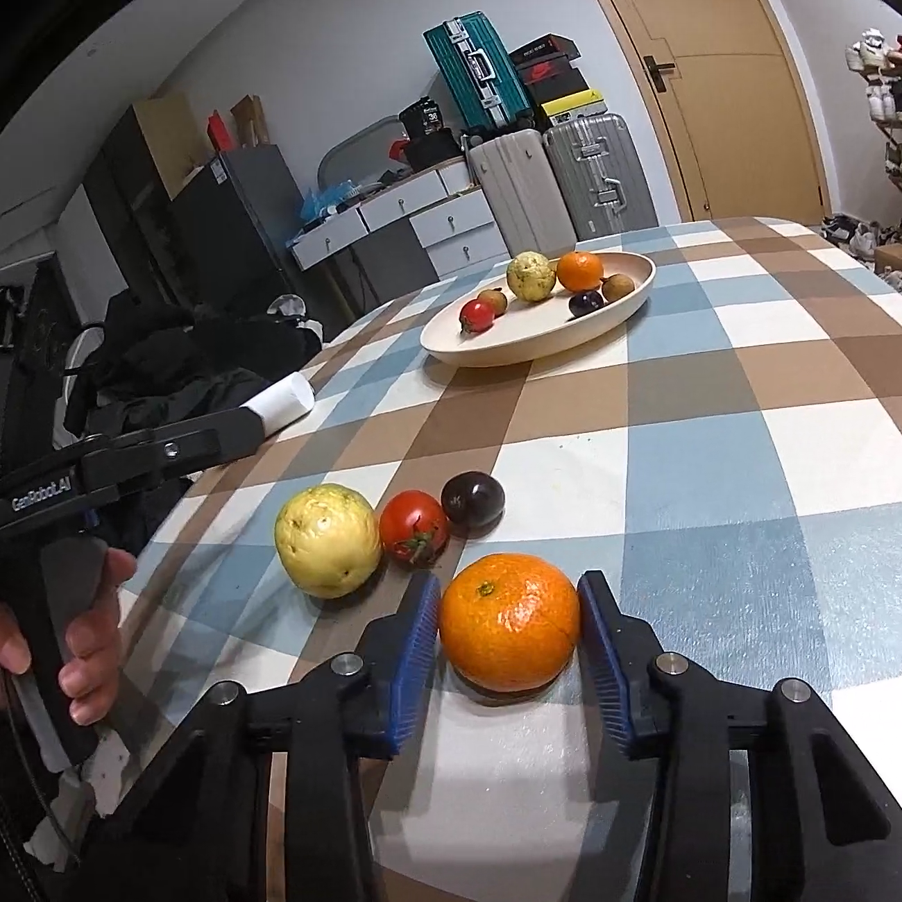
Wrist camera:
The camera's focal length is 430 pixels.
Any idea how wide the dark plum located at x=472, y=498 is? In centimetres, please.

Somewhere near 2.7 cm.

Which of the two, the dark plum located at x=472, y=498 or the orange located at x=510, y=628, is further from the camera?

The dark plum is deeper.

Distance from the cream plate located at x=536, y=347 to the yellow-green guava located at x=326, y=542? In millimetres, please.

Straight line: 187 mm.

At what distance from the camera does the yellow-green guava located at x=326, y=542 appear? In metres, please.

I'd say 0.163 m.

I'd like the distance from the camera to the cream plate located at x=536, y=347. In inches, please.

10.9 in from the camera.

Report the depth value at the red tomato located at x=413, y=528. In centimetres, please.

Depth: 17.4 cm.

